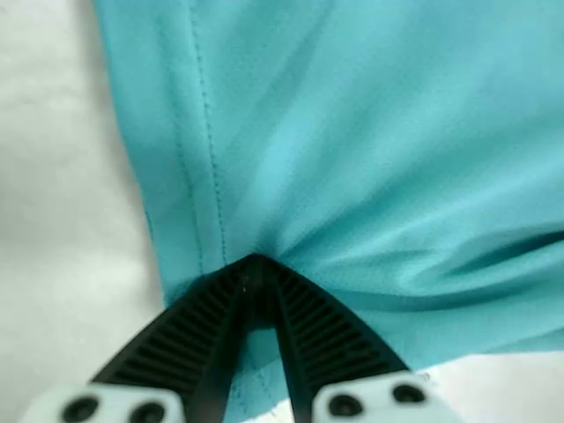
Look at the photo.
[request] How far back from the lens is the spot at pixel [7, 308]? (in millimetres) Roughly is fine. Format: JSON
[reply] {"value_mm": 124}
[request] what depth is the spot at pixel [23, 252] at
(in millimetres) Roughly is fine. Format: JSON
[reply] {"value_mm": 115}
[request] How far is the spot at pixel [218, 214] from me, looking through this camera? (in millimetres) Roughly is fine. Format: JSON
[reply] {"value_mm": 113}
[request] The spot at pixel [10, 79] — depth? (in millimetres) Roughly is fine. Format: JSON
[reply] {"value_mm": 96}
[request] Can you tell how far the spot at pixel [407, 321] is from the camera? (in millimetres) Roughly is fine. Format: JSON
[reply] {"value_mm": 138}
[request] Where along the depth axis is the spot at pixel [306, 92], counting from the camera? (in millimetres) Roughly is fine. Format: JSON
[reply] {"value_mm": 102}
